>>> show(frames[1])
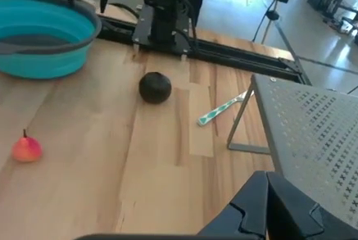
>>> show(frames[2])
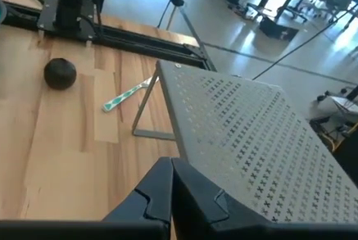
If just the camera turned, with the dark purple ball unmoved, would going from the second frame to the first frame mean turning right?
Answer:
no
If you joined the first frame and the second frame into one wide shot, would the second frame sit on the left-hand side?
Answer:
no
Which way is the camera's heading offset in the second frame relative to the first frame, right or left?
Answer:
right
